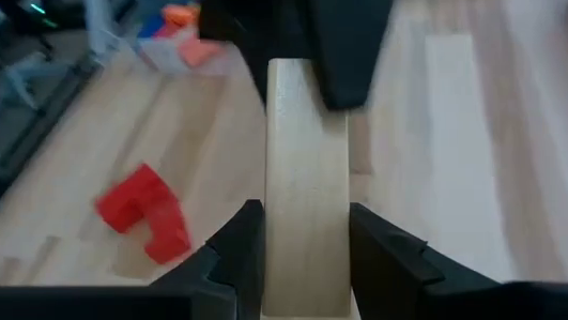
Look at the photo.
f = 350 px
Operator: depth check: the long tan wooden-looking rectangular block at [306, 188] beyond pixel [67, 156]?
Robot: no
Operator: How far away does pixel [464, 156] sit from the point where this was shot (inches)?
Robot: about 11 inches
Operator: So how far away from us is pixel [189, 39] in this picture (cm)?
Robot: about 41 centimetres
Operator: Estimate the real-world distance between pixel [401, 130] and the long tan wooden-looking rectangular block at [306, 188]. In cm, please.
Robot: about 24 centimetres
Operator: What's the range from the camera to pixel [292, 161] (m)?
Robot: about 0.10 metres
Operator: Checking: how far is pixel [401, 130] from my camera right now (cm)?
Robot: about 32 centimetres
